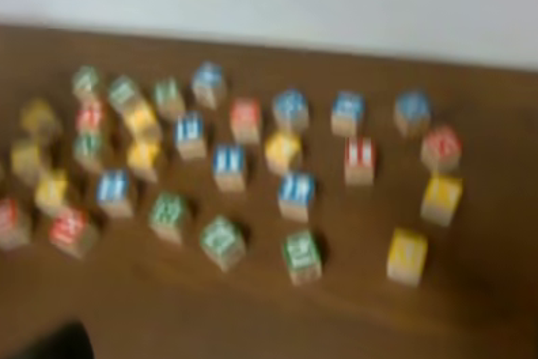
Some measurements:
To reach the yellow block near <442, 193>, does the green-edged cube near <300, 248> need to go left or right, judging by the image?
right
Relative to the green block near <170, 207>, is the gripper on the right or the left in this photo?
right
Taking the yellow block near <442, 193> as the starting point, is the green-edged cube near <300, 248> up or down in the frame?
down
